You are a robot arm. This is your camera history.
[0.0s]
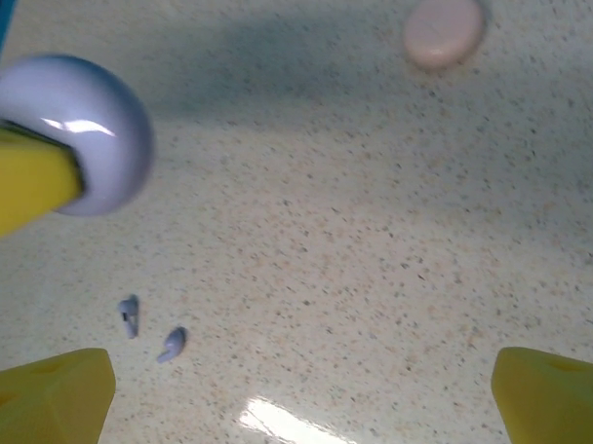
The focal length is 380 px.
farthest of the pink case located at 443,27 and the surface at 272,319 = the surface at 272,319
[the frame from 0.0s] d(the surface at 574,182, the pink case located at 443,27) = 11.9 cm
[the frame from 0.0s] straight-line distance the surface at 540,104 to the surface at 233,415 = 28.3 cm
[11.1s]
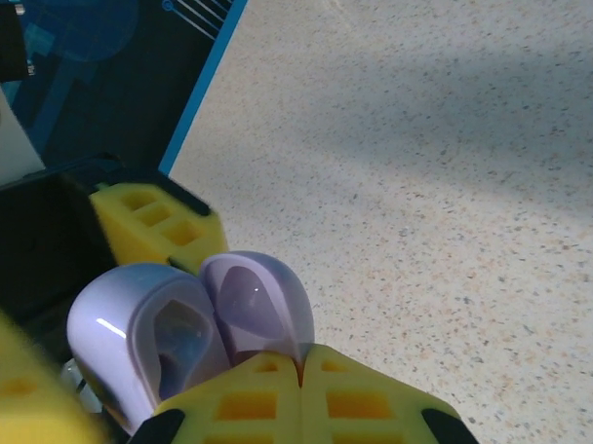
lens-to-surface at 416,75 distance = 34.6 cm
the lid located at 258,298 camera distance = 8.1 cm
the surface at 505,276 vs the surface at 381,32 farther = the surface at 381,32
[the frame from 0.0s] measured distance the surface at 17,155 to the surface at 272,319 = 20.1 cm
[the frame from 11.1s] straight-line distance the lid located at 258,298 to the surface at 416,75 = 32.6 cm
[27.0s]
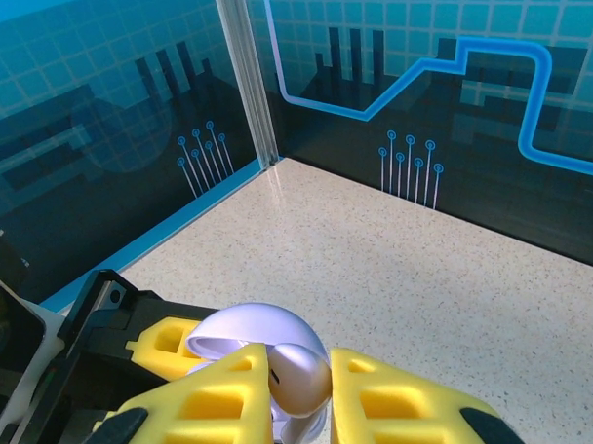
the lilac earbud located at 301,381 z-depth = 9.2 cm
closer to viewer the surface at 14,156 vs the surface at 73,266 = the surface at 14,156
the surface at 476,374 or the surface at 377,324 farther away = the surface at 377,324
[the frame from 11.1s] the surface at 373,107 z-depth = 37.1 cm
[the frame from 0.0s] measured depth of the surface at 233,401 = 27.2 cm
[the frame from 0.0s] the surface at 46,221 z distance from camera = 41.8 cm
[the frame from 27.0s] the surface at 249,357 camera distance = 8.3 cm
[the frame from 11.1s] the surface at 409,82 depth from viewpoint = 35.0 cm
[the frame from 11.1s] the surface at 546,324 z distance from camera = 22.3 cm
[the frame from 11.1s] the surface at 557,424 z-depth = 20.7 cm
